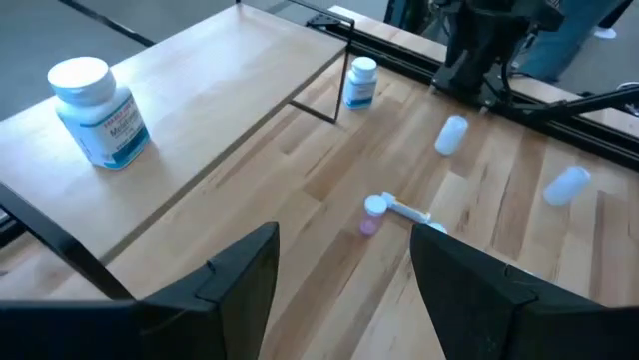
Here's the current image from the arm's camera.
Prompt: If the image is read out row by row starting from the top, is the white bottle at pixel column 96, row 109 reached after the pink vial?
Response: no

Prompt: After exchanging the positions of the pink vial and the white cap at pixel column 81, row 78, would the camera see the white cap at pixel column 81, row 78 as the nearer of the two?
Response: no

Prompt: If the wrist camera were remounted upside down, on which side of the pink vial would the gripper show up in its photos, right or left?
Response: right

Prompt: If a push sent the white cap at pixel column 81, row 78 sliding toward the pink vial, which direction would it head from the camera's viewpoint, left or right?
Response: right

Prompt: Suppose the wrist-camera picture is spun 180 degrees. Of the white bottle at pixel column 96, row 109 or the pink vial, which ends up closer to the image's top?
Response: the pink vial

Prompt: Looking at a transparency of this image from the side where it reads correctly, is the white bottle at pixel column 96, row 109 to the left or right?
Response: left

